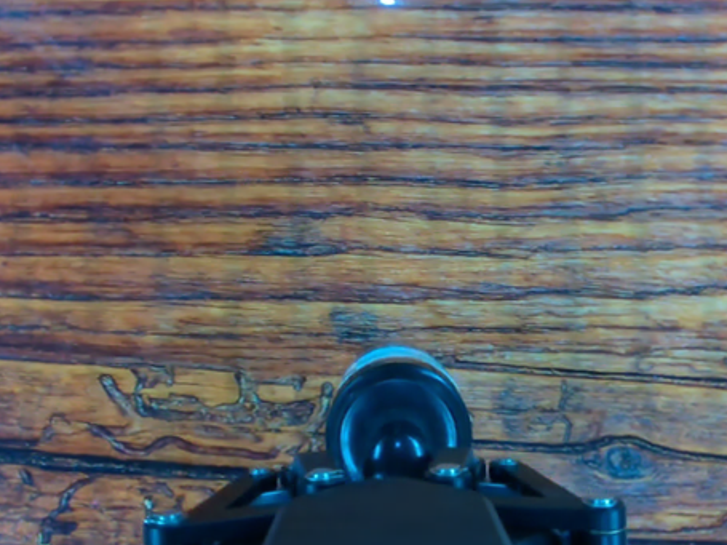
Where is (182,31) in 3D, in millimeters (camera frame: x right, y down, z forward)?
(-106, -142, 432)

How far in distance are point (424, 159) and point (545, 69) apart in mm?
89

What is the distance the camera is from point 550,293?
42.2 centimetres

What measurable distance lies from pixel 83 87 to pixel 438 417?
305 mm

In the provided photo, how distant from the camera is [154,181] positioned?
1.413 ft

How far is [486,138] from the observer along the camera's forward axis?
1.394 ft

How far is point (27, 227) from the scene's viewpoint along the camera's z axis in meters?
0.432

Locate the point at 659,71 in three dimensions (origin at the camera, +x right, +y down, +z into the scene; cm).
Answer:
(17.5, -11.9, 42.3)

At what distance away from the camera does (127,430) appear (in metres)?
0.427

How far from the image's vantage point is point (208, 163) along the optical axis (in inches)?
16.92

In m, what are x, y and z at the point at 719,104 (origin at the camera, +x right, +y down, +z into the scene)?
(0.210, -0.099, 0.421)

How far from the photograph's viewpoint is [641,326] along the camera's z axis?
419 mm

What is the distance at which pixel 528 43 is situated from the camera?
425 mm

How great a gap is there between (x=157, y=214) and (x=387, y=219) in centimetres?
13.5

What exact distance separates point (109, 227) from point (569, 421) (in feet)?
0.961

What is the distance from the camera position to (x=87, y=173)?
0.432 m

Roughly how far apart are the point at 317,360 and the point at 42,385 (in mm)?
161

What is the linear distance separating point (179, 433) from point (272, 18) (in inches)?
9.85
